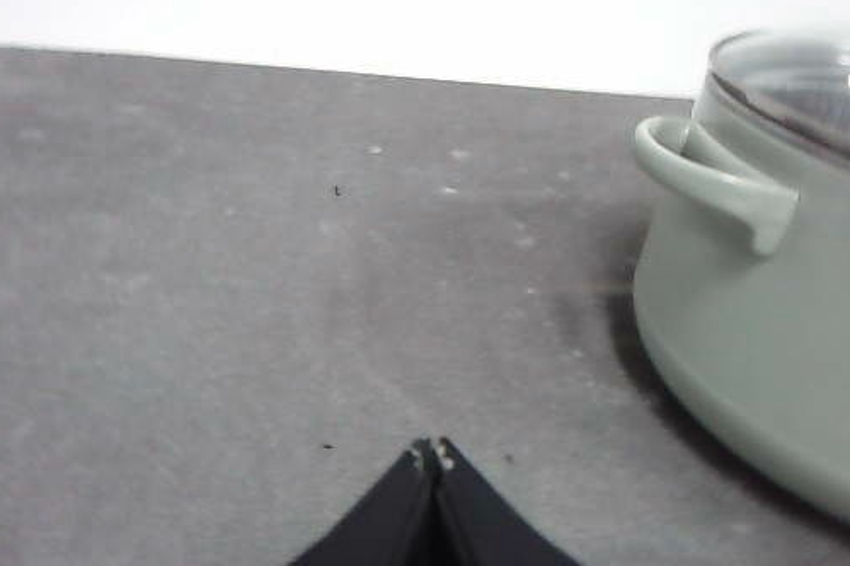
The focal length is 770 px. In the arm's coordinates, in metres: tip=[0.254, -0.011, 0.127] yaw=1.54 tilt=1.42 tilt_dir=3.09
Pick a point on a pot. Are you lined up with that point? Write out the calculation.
Pot: pixel (799, 277)
Going straight down, the gripper lands: below the image
Error right in the image ≈ 0.128 m
Error up in the image ≈ 0.132 m
Image right, in the arm's axes = (cos(yaw), sin(yaw)) = (cos(1.54), sin(1.54)) = (0.031, 1.000)
Image up, in the arm's axes = (-sin(yaw), cos(yaw)) = (-1.000, 0.031)
Move = error right · image right + error up · image up = 0.128 · (0.031, 1.000) + 0.132 · (-1.000, 0.031) = (-0.128, 0.132) m
Goal = tip + move = (0.254, -0.011) + (-0.128, 0.132) = (0.126, 0.121) m
Length of the move = √((-0.128)² + 0.132²) = 0.184 m
Lined up (within 0.02 m)? 0.184 ≥ 0.02, so no
